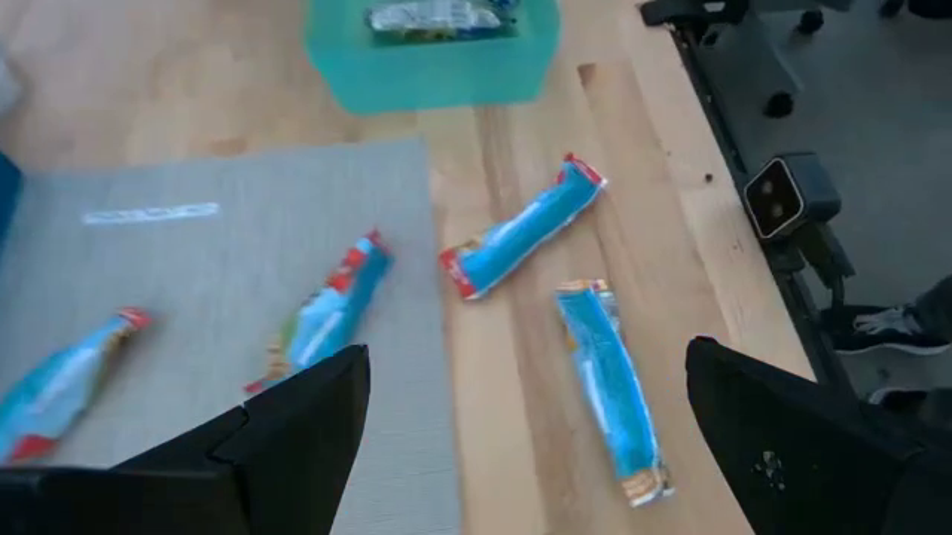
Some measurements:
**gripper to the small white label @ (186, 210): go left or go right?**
left

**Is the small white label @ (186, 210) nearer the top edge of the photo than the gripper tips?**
yes

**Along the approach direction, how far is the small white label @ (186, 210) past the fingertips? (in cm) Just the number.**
26

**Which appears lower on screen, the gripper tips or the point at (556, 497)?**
the point at (556, 497)

